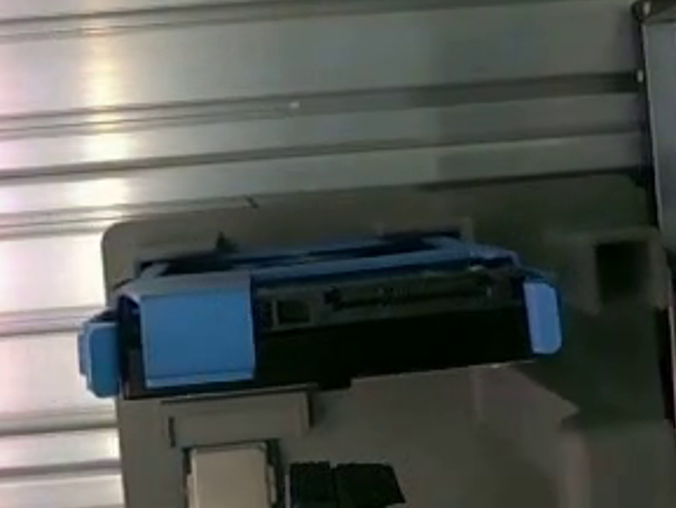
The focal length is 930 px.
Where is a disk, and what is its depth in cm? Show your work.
Position in the image: (316, 321)
Endpoints: (80, 337), (555, 293)
Size in pixels = √((555 - 80)² + (337 - 293)²) = 477 px
Real size ≈ 10.9 cm
Depth = focal length × real size / size in pixels = 930 × 10.9 / 477 = 21.3 cm
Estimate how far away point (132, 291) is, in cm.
23.3
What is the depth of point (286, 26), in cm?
38.2
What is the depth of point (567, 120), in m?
0.383
